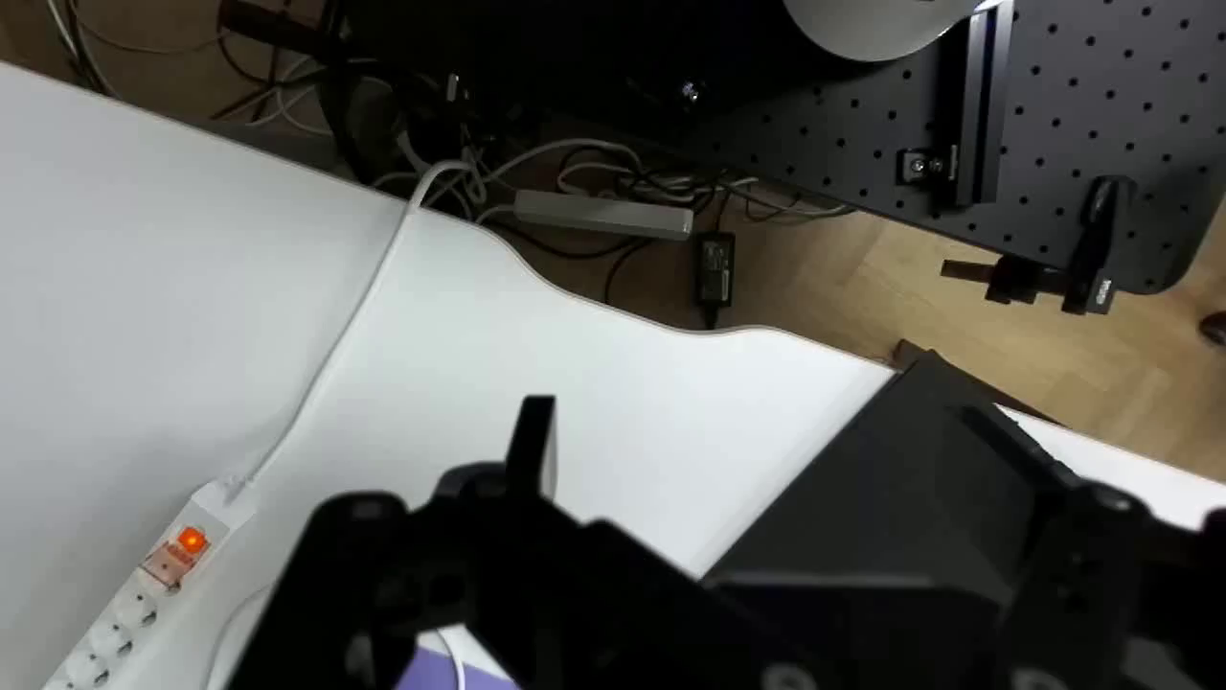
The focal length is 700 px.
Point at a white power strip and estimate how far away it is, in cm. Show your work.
Position in the image: (112, 650)
Edge pixels: (129, 577), (179, 615)
Size in pixels = √((179 − 129)² + (615 − 577)²) = 63 px
Real size ≈ 5.6 cm
Depth = focal length × real size / size in pixels = 700 × 5.6 / 63 = 62.2 cm
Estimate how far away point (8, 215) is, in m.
0.60
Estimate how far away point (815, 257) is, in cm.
130.7
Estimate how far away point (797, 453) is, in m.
0.63
